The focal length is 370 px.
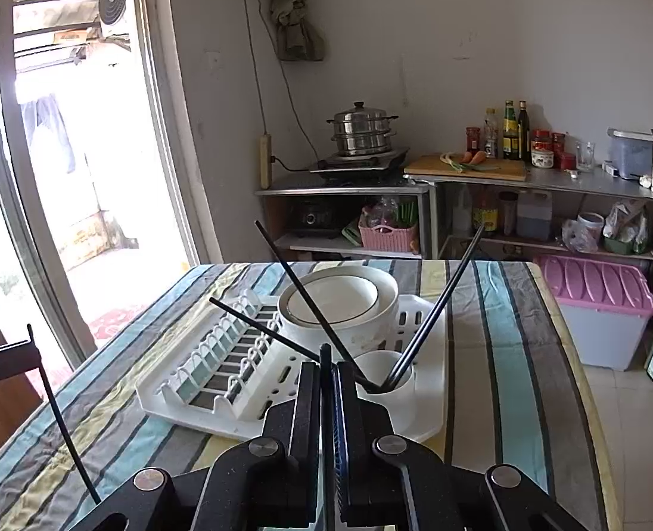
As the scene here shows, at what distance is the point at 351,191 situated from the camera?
4.460 ft

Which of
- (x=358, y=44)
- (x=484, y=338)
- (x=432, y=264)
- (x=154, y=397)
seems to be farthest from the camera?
(x=358, y=44)

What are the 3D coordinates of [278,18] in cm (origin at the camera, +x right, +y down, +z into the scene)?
(-22.4, -119.3, 146.5)

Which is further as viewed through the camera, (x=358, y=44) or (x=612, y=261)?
(x=358, y=44)

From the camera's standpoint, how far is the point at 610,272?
119.5 cm

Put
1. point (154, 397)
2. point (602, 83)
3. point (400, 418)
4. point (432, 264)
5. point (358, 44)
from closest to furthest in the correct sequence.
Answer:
point (400, 418), point (154, 397), point (432, 264), point (602, 83), point (358, 44)

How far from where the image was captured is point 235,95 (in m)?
1.37

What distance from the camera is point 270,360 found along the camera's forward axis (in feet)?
1.55

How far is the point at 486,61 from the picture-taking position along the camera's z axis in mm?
1316

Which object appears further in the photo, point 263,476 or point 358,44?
point 358,44

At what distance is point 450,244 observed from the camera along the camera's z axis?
1586 millimetres

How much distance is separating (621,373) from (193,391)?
154.3 cm

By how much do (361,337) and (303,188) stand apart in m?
1.12

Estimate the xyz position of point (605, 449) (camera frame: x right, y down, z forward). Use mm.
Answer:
(285, 182, 256)

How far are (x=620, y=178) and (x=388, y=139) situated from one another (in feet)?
3.23

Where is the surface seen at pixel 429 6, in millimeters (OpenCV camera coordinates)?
(466, -1179, 1312)

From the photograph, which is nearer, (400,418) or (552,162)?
(400,418)

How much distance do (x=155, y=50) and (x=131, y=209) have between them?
7.043ft

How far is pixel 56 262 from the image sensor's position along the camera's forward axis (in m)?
0.91

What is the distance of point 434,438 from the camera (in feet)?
1.08

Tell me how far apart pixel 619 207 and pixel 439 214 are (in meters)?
0.78

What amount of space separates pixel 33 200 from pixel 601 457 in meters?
1.34

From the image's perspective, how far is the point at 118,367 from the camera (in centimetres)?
50.7
